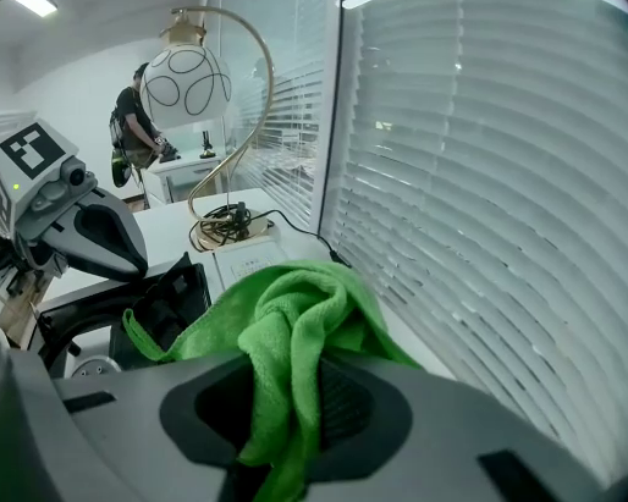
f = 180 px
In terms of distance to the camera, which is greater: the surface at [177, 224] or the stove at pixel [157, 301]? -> The surface at [177, 224] is the more distant one.
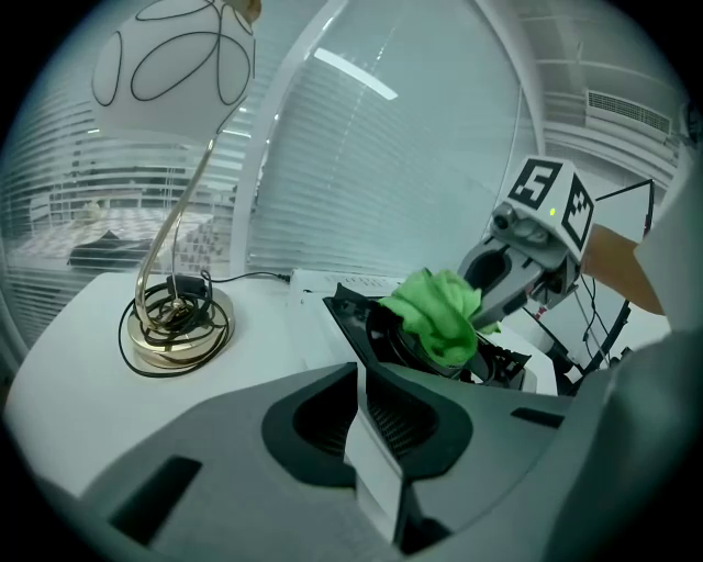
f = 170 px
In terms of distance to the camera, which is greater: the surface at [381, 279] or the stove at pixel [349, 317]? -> The surface at [381, 279] is the more distant one.
